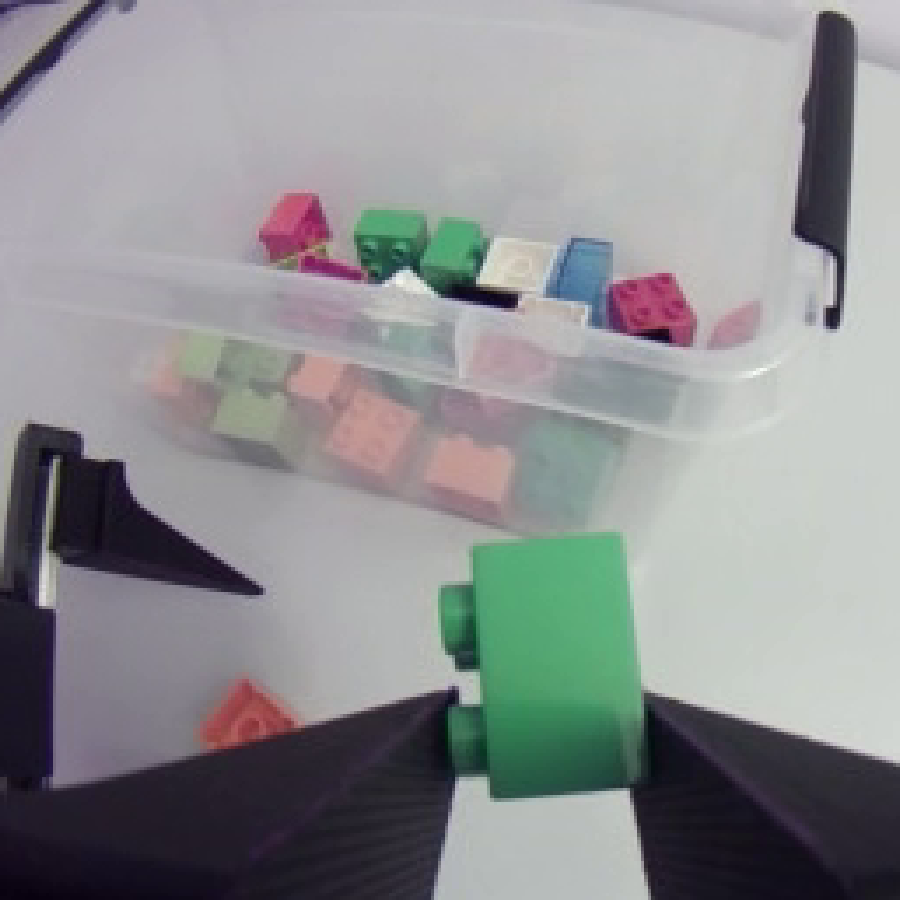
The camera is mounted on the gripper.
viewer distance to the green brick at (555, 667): 100 millimetres.
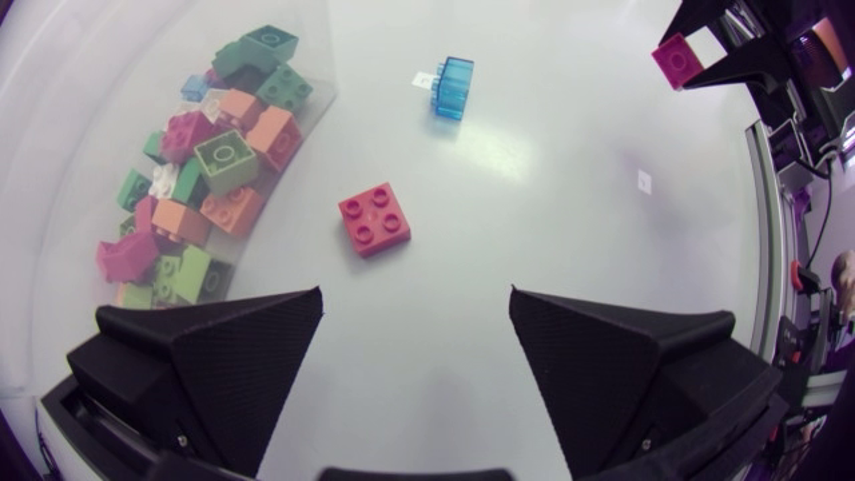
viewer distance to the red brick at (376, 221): 163 millimetres.
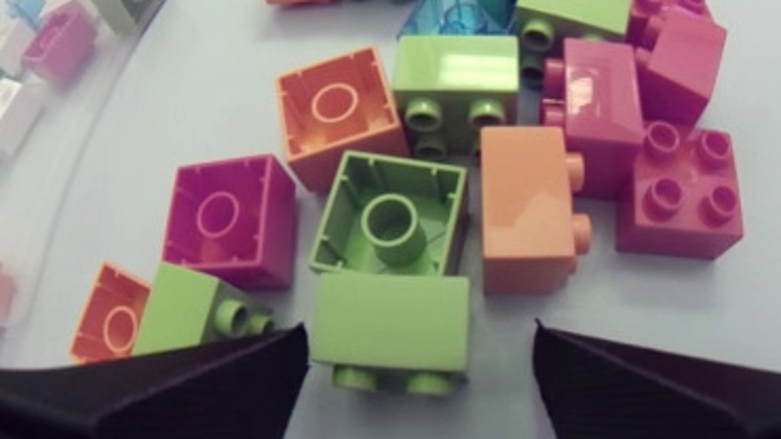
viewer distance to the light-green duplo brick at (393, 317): 93 millimetres.
